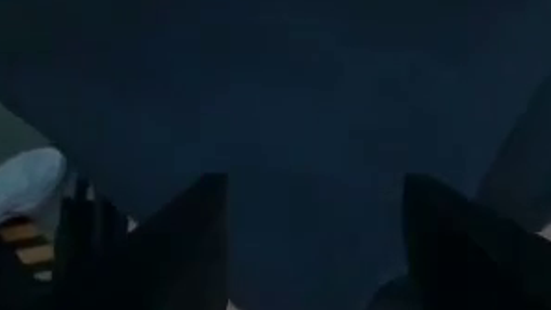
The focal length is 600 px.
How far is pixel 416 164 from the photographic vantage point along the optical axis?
26.6cm

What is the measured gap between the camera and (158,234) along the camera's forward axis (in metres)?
0.079

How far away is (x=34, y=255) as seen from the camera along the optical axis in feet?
3.559

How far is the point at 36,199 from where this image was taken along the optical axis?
1.094 meters

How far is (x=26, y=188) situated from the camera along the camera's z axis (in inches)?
42.47

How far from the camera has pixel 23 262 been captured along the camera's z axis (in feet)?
3.556

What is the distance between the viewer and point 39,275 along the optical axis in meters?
1.069

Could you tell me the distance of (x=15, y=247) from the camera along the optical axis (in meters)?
1.092

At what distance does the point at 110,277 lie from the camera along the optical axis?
67mm

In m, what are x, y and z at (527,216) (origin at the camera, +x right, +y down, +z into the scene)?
(0.115, 0.027, 0.279)
